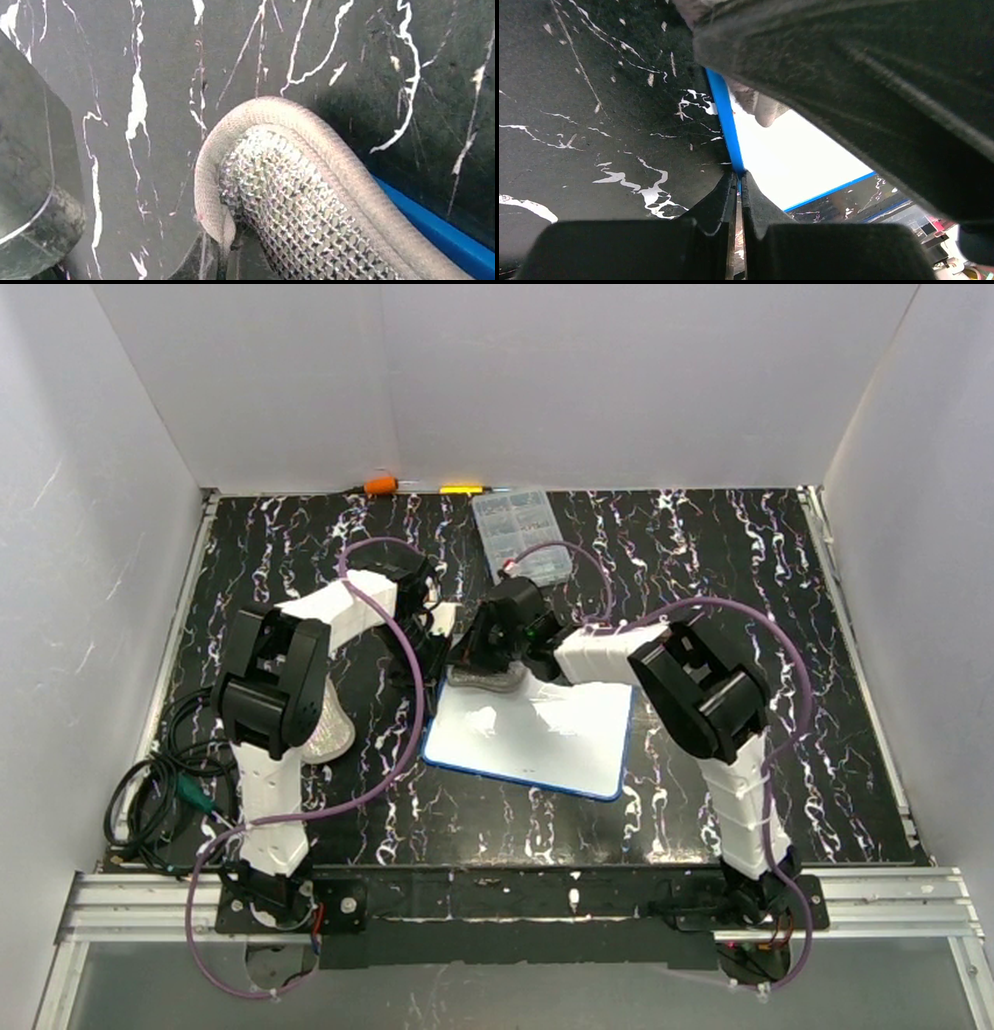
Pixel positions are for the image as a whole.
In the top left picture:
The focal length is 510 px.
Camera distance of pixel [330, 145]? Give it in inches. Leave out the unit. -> 4.5
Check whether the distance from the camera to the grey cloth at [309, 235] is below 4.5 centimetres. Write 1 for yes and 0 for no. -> 0
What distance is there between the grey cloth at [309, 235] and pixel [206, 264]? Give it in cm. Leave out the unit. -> 2.4
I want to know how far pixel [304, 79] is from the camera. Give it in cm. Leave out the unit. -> 13.5
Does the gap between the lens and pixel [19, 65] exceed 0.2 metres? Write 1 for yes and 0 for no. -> 0
